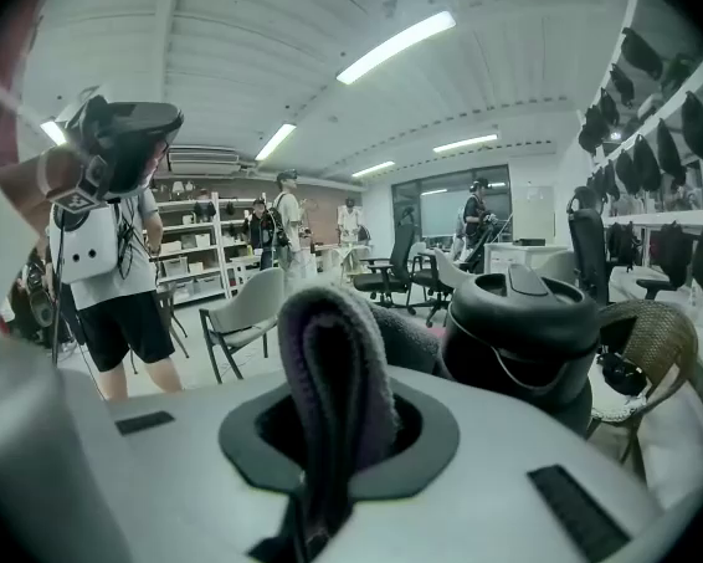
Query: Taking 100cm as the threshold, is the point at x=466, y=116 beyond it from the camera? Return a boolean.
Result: true
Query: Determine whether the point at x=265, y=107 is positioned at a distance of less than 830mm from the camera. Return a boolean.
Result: false
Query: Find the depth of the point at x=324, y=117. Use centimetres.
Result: Around 238.3cm.
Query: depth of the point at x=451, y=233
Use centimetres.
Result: Close to 488.7cm.
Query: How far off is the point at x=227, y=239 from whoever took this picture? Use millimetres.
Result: Looks like 3171mm.
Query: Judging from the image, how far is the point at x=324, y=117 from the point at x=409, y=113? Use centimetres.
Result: Around 139.8cm, point to point.
